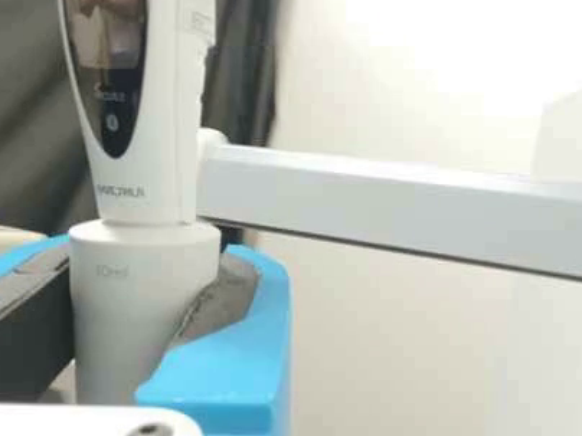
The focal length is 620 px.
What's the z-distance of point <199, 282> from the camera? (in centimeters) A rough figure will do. 12 centimeters
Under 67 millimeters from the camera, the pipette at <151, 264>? no
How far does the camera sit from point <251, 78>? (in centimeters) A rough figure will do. 138 centimeters
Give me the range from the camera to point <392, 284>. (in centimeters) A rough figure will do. 120 centimeters
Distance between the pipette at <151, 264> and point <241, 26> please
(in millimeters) 1345 millimeters
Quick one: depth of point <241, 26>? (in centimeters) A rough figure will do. 138 centimeters
